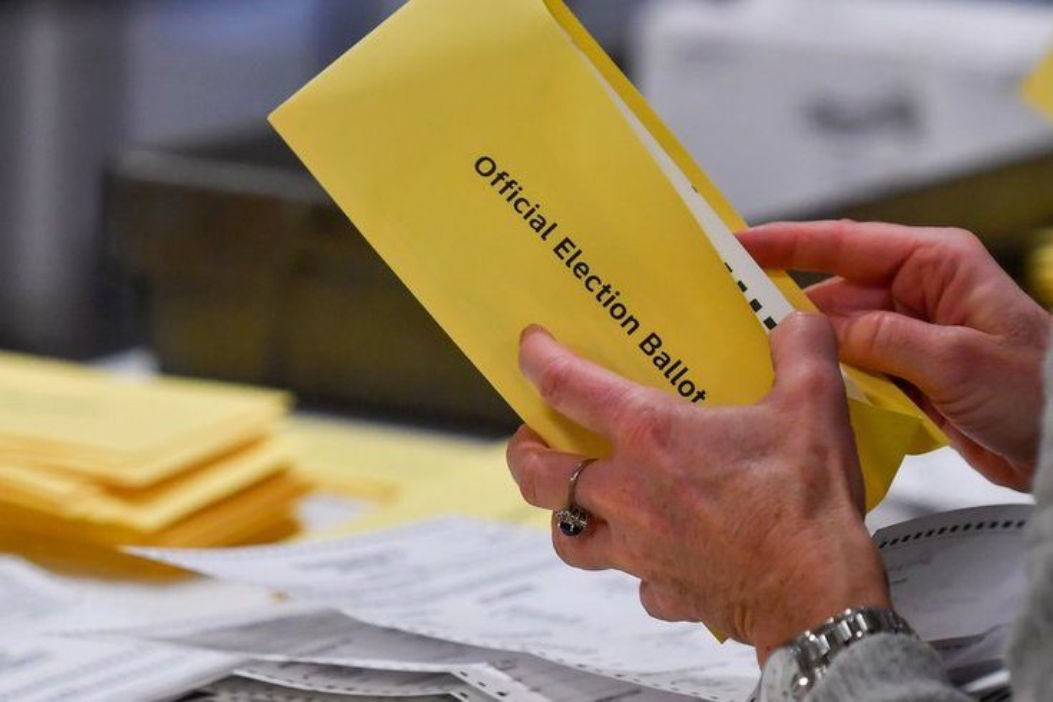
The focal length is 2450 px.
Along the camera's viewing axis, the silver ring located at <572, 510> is 95.0 centimeters out.
